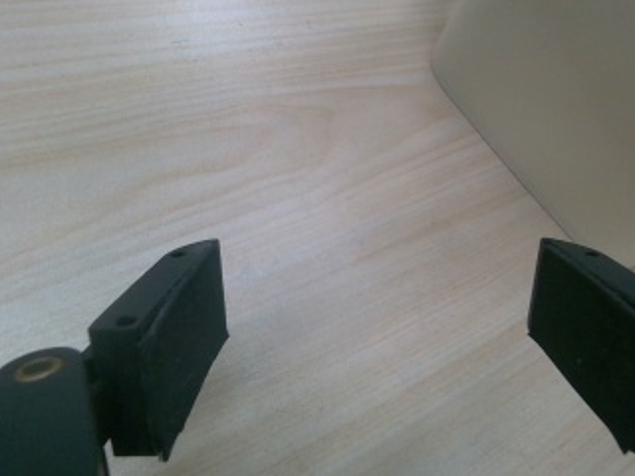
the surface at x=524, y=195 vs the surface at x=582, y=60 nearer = surface at x=582, y=60
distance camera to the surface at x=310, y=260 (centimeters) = 14.9
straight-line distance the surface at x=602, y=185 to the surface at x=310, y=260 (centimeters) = 11.6
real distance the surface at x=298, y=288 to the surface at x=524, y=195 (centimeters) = 11.4
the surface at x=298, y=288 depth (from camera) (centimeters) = 14.4
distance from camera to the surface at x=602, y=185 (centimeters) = 16.1
